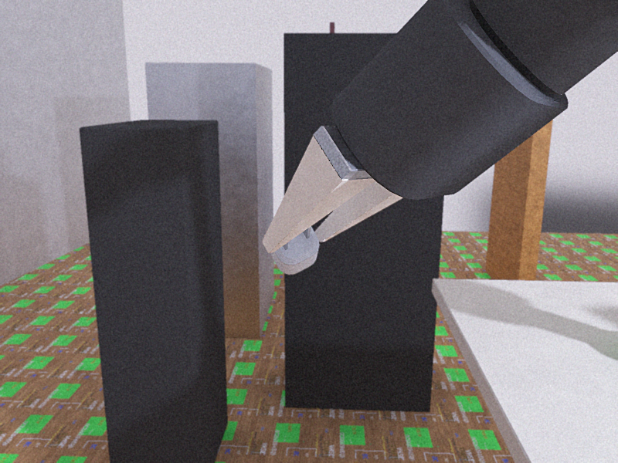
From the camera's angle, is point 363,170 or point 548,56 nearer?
point 548,56

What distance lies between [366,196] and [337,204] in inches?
1.77

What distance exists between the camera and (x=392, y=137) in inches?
7.85

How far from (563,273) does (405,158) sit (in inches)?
155.13

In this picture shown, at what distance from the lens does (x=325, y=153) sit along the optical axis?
0.210 meters

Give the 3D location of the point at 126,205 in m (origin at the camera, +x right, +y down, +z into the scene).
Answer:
(-0.455, -0.064, 1.372)

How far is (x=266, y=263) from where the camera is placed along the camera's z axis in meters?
2.934

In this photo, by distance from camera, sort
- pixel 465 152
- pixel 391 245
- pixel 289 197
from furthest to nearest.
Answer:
pixel 391 245 > pixel 289 197 > pixel 465 152

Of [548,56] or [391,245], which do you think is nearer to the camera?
[548,56]

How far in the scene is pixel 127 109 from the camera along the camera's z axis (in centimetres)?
499.9

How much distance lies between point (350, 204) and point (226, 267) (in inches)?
93.92

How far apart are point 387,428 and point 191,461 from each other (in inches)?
29.81

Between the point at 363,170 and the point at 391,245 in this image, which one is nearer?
the point at 363,170

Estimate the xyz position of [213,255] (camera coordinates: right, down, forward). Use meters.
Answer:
(-0.297, 0.076, 1.717)

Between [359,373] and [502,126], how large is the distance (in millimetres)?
1953

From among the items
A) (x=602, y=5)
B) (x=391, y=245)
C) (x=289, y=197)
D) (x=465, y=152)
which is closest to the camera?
(x=602, y=5)

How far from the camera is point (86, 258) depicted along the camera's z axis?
400.8cm

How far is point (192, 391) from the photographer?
4.884 feet

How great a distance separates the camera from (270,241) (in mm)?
264

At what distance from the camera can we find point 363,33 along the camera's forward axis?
1774mm

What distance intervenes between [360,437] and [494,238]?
209.4 centimetres

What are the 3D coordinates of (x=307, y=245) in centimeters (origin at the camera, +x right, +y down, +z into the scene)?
(-0.1, 0.7, 28.3)

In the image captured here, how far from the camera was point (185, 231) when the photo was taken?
4.561 feet
